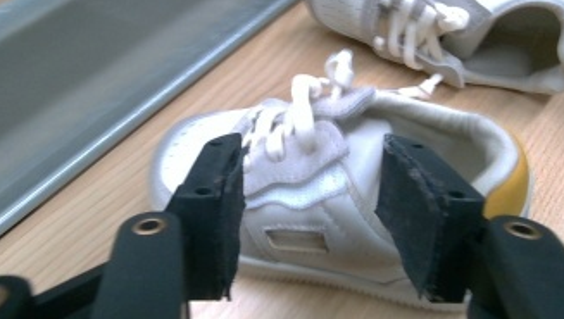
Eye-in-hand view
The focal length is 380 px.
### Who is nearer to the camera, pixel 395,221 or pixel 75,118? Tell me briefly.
Closer: pixel 395,221

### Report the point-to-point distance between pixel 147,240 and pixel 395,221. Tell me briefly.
Roughly 5.9 cm.

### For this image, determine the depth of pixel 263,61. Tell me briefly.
Approximately 25.8 cm.

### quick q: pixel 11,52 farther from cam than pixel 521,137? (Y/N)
Y

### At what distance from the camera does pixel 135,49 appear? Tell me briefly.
Around 28.6 cm.

